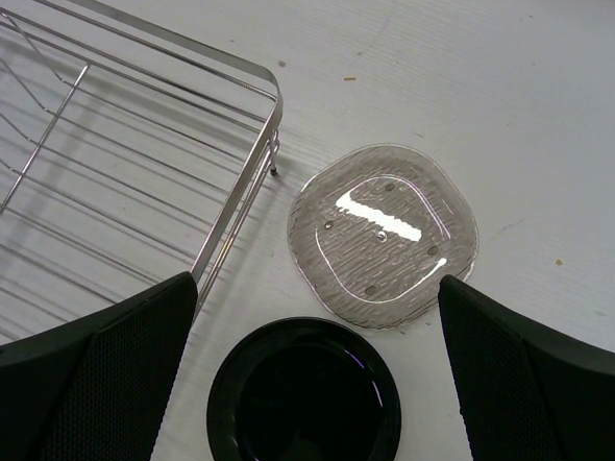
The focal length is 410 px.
Which way, right or left, must a person slide the pale translucent plate located at (380, 224) in this image to put it in line with the gripper?
Left
Would you say the black plate located at (304, 407) sits to the left of the claw? True or false?
True
Would the fingertips overshoot the black plate located at (304, 407) if the gripper advanced 4 cm? True or false?
True
